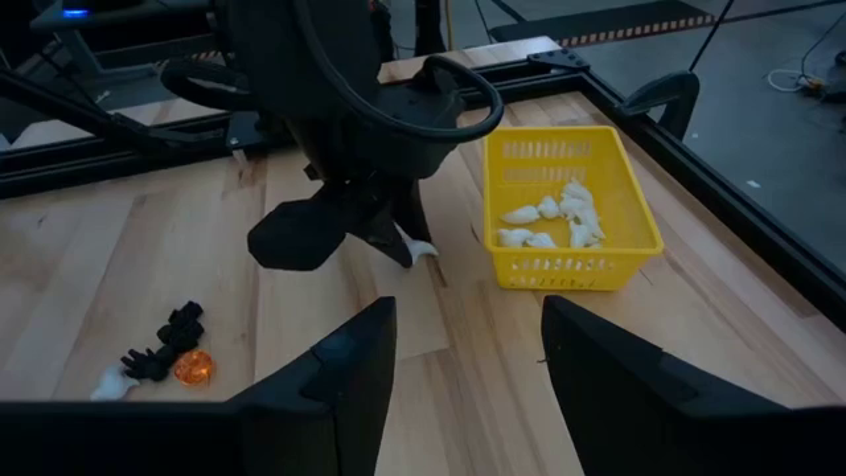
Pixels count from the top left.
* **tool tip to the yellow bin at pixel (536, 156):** 30.8cm
